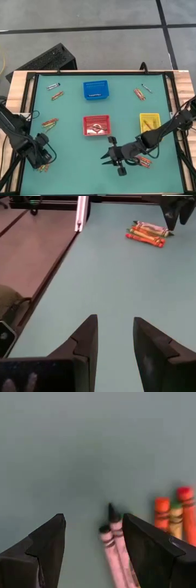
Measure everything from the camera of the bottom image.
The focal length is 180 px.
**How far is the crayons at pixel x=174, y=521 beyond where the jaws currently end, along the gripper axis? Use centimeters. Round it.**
Around 2 cm.

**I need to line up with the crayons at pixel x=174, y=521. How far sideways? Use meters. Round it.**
Right by 0.06 m.

